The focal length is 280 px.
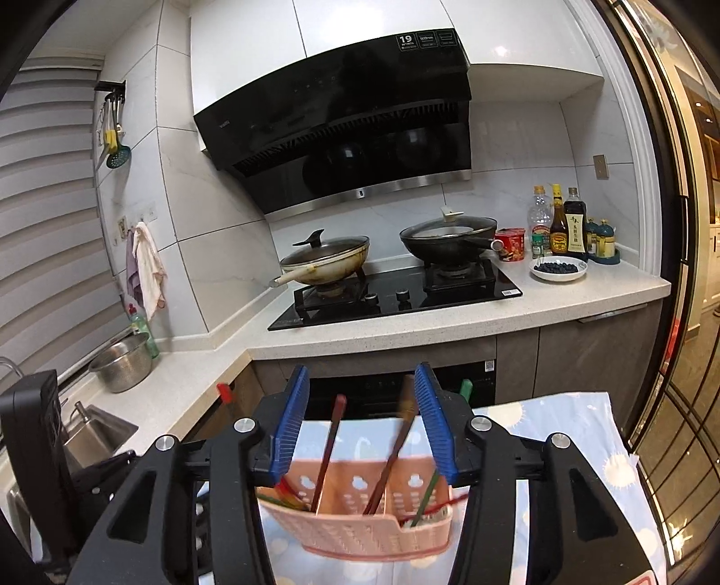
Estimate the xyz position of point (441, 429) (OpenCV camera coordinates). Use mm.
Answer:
(26, 42, 83)

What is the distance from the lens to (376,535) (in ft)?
0.620

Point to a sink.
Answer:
(95, 432)

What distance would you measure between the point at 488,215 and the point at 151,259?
1.251m

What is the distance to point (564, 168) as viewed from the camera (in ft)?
2.855

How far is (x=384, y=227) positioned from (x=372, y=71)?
646mm

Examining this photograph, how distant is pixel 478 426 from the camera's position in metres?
0.077

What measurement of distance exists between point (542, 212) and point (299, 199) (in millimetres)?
992

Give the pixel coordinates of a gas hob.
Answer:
[396, 293]

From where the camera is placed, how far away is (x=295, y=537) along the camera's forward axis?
0.748 feet

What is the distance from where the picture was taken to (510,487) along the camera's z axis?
0.053 metres

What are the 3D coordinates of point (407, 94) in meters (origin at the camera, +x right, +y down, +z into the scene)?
(0.130, -0.593, 0.628)

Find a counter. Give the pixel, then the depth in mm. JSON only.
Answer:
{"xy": [563, 302], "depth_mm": 561}

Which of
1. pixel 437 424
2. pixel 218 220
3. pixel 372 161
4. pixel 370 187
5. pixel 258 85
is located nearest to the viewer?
pixel 437 424

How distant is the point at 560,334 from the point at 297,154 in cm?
102.0

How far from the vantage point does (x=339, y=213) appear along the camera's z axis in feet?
3.741

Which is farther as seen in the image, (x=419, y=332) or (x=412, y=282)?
(x=412, y=282)

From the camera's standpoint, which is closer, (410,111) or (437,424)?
(437,424)

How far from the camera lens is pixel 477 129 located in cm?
90.6

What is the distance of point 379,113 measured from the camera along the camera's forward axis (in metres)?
0.683
